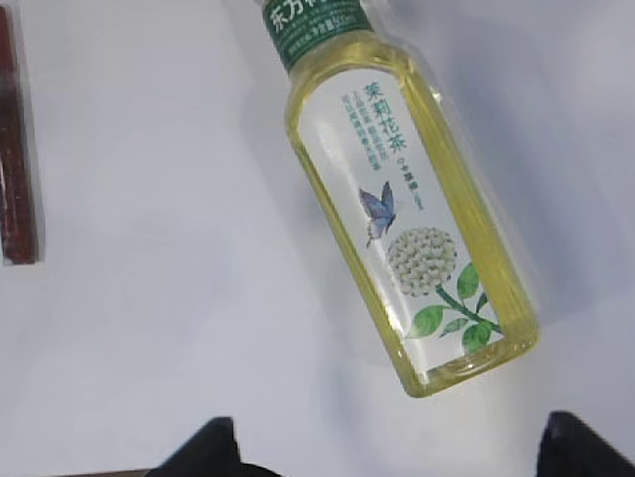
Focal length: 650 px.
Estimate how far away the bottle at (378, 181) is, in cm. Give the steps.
Physical size: about 5.7 cm
Edges: (324, 207), (457, 146)
Size in pixels = sqrt((457 - 324)^2 + (207 - 146)^2) = 146 px
Distance from the camera = focal length * physical size / size in pixels = 650 * 5.7 / 146 = 25.4 cm
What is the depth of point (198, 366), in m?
0.327
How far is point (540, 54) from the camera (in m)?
0.294
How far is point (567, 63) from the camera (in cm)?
29.3
